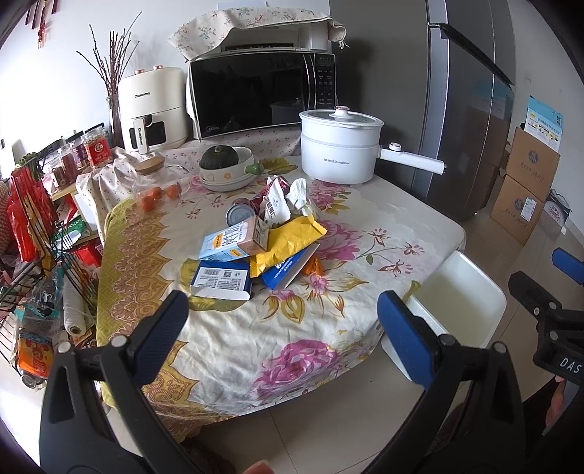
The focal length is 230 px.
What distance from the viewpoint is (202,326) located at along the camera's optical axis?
28.2 centimetres

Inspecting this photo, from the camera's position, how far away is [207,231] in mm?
452

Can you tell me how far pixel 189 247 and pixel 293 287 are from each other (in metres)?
0.218

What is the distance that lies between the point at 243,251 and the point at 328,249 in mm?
155

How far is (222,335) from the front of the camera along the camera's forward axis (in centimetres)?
27.4

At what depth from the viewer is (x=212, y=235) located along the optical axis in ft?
1.210

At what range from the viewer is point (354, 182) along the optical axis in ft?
1.850

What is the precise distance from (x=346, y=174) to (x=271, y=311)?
39.8 centimetres

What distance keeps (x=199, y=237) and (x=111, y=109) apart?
696 mm

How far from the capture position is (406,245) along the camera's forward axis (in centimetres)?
38.8

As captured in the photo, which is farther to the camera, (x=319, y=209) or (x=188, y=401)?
(x=319, y=209)

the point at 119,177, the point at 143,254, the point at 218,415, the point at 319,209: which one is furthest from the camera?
the point at 119,177

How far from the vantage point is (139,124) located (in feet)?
1.664

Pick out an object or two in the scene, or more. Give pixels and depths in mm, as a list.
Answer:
- table [383, 226]: 441 mm

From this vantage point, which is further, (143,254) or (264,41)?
(264,41)

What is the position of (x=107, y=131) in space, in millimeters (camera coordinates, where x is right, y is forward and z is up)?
(-683, 618, 385)

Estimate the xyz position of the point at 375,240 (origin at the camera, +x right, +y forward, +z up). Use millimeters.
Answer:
(180, 406, -21)

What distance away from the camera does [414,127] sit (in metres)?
0.561
